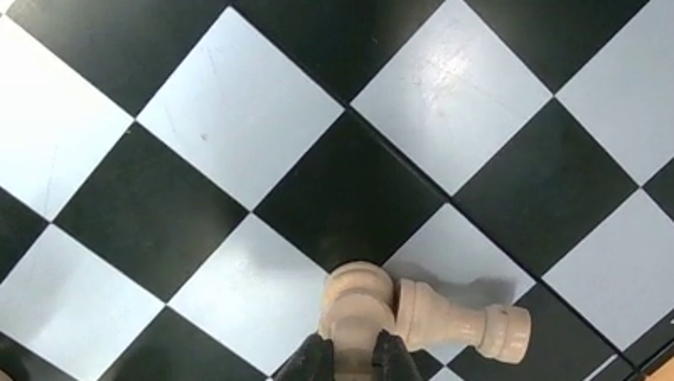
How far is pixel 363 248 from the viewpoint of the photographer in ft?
0.554

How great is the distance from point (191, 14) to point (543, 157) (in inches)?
3.20

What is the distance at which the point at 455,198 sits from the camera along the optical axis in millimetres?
165

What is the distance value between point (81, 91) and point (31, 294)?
0.165 ft

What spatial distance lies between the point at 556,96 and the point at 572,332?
61 mm

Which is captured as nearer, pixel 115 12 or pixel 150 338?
pixel 115 12

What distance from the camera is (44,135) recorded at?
15.9 cm

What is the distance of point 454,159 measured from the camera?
0.162 meters

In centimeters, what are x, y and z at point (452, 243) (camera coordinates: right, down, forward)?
(2.7, 1.3, 16.9)

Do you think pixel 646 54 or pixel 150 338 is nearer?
pixel 646 54

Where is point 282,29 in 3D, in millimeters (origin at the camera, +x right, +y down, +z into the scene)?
(-11, -32, 152)

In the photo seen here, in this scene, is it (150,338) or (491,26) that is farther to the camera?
(150,338)

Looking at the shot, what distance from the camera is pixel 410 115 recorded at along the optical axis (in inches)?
6.25

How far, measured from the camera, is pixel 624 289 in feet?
0.571

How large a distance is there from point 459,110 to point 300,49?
0.119ft

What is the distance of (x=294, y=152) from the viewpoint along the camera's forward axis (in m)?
0.161

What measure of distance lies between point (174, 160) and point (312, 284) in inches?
1.66

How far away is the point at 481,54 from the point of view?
15.4 centimetres

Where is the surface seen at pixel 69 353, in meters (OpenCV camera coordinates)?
(-0.064, 0.040, 0.177)

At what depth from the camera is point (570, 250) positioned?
0.559 feet

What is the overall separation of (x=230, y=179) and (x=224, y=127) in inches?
0.46
